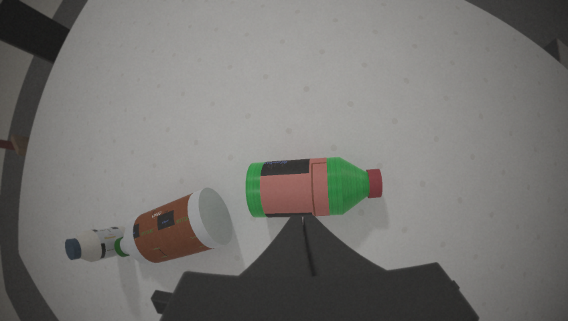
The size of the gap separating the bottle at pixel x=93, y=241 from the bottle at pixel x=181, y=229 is 0.010 m.
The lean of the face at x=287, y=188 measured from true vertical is 89°.
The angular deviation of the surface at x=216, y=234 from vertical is 0°.
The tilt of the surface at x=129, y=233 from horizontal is 21°.
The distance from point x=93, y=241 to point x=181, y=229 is 0.167 m.
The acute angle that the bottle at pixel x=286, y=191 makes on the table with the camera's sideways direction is 3°.
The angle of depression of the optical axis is 77°.
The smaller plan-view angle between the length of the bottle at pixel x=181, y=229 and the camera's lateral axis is 21°.
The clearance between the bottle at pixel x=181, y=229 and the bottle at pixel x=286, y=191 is 0.044 m.
